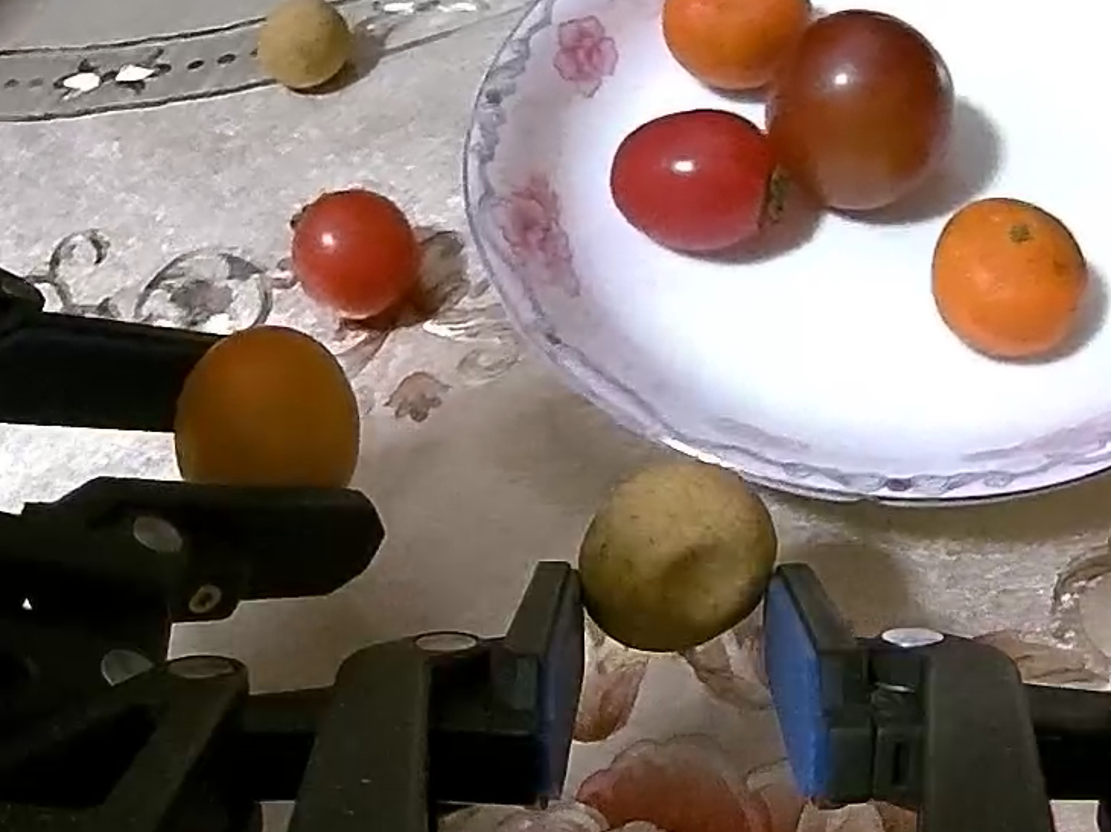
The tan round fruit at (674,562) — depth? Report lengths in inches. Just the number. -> 5.4
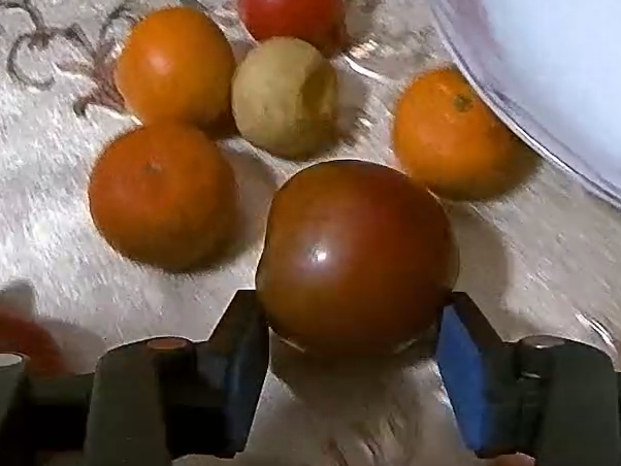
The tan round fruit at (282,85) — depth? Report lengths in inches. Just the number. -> 7.3
